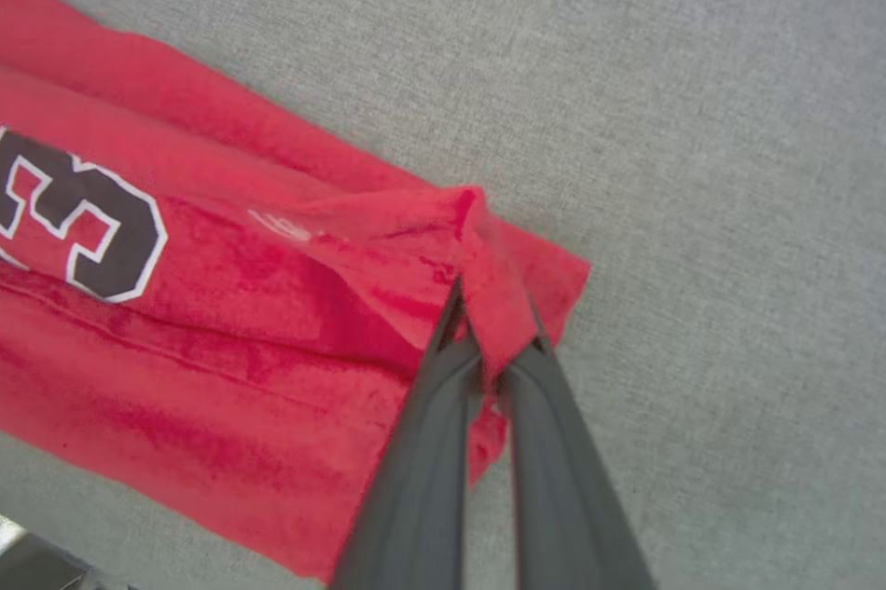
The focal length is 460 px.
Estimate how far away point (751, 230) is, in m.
0.17
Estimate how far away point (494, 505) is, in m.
0.17
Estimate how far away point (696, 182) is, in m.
0.17
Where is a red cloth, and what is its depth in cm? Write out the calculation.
Position in the image: (104, 170)
Endpoints: (64, 458), (243, 90)
Apparent size = √((243 - 64)² + (458 - 90)²) = 409 px
True size ≈ 14.9 cm
Depth = focal length · true size / apparent size = 460 · 14.9 / 409 = 16.8 cm
